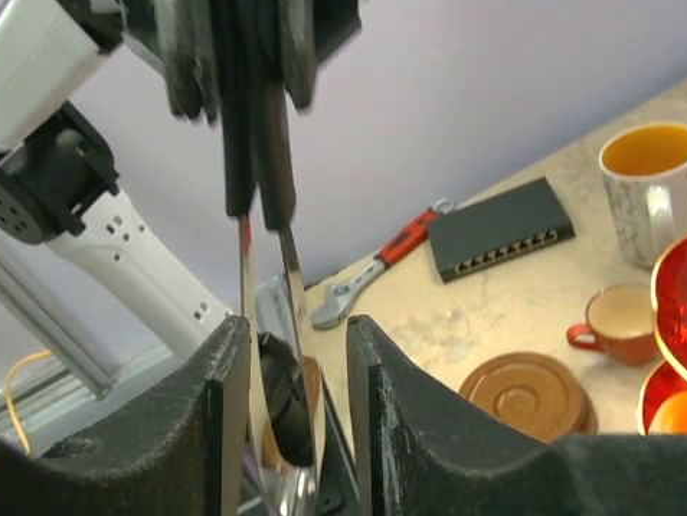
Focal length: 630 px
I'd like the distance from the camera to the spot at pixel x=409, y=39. 0.762 metres.
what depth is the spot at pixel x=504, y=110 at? 0.843 metres.
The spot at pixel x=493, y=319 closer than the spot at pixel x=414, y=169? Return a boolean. True
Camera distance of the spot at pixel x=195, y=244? 0.836 metres.
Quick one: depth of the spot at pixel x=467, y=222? 0.789 metres.
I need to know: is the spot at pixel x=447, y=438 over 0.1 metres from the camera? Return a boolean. False
